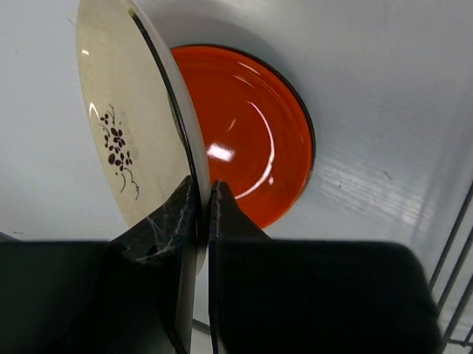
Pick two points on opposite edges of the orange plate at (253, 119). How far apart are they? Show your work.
Physical span ≈ 12.9 cm
Opposite edges: (229, 49), (281, 215)
Span in the image = √((281 − 229)² + (215 − 49)²) = 174 px
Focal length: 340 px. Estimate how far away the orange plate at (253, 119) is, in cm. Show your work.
Depth = focal length × physical span / span in the image = 340 × 12.9 / 174 = 25.2 cm
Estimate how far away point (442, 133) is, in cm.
23.0
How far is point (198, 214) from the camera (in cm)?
11.9
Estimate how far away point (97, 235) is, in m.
0.334
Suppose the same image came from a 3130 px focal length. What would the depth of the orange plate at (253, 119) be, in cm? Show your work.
Depth = focal length × physical span / span in the image = 3130 × 12.9 / 174 = 232.1 cm
